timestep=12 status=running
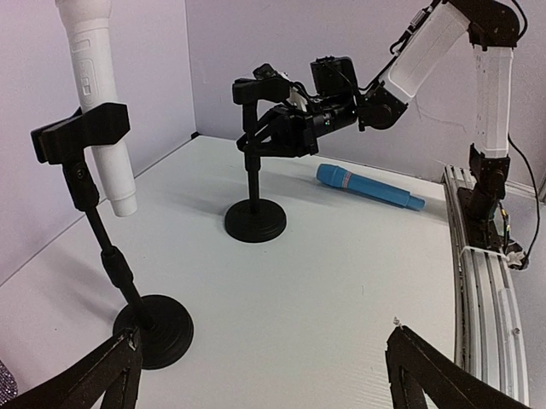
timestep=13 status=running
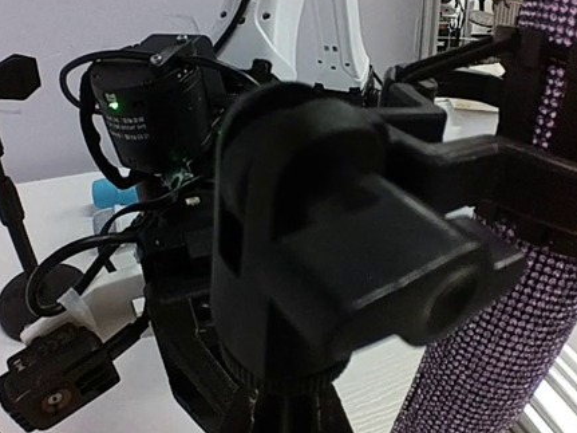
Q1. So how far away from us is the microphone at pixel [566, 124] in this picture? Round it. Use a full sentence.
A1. Seen from the camera, the microphone at pixel [566, 124] lies at a depth of 8cm.

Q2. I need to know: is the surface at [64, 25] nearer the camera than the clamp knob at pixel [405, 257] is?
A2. no

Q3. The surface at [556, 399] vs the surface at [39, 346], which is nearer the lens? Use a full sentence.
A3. For the surface at [556, 399] versus the surface at [39, 346], closer to the camera is the surface at [39, 346].

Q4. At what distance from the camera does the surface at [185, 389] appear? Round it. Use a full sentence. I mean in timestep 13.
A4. The camera sees the surface at [185, 389] at a depth of 20cm.

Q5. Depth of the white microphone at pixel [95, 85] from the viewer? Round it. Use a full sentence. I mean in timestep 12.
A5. From the lens, the white microphone at pixel [95, 85] is about 19cm away.

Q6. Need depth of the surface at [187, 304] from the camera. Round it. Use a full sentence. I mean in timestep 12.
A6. Along the camera's viewing axis, the surface at [187, 304] is 38cm out.

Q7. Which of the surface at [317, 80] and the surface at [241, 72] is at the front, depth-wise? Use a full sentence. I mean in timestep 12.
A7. Measured from the camera, the closer of the surface at [317, 80] and the surface at [241, 72] is the surface at [317, 80].

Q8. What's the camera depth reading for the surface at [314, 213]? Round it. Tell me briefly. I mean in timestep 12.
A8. The surface at [314, 213] sits 54cm from the camera.

